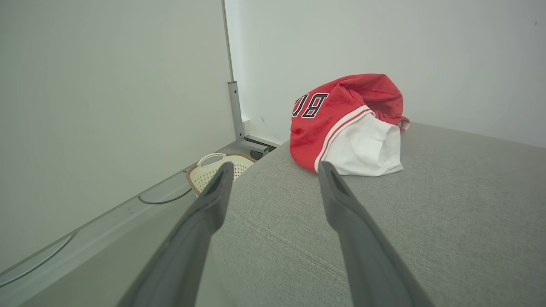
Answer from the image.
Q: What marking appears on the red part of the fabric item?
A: It bears dark characters with a light outline.
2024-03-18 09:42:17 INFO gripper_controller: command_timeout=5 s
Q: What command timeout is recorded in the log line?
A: The recorded command timeout is 5 s.
Q: What depth would a depth sensor at the camera report for the garment @ (341,119)? Round it.
A: 35 cm
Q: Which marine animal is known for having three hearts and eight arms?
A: The octopus
Q: Give me the range from the camera to the surface at (249,128). Round it.
A: 114 cm
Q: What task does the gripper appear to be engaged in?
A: It appears to be approaching the crumpled fabric item, possibly to pick it up.
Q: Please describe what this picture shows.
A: A two-fingered gripper faces a grey surface on which a crumpled red and white fabric item lies near a pale wall, with a light-coloured basket partly visible beyond the surface's edge.
